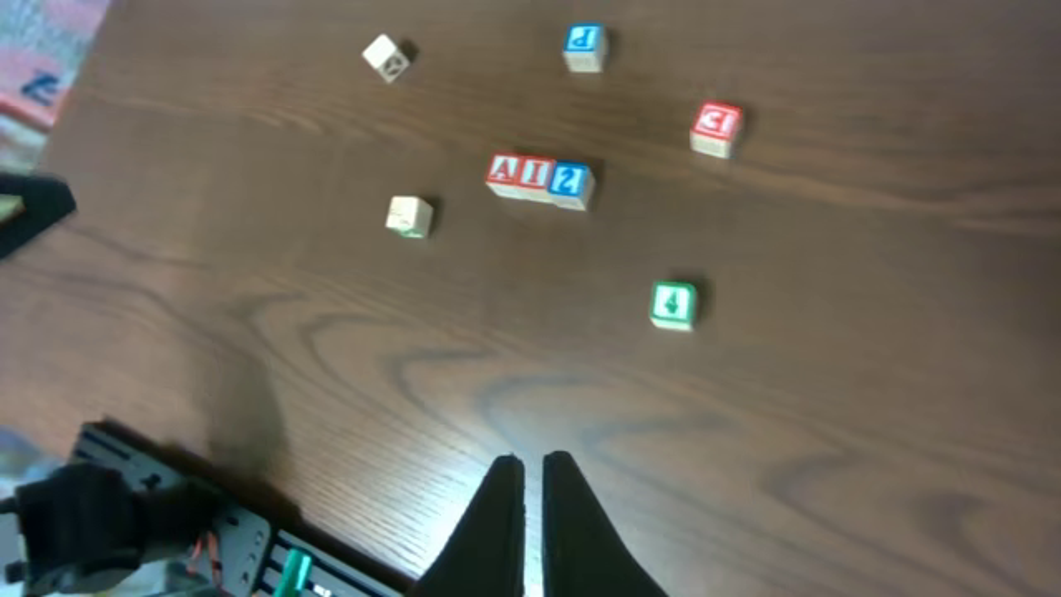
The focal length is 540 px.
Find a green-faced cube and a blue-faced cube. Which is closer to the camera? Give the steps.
Green-faced cube: pixel (672, 314), depth ≈ 40.0 cm
Blue-faced cube: pixel (572, 181), depth ≈ 45.2 cm
Compare the depths: 40.0 < 45.2
Closer to the camera: green-faced cube
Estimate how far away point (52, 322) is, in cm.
68.5
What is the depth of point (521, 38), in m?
0.54
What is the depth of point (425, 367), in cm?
49.2
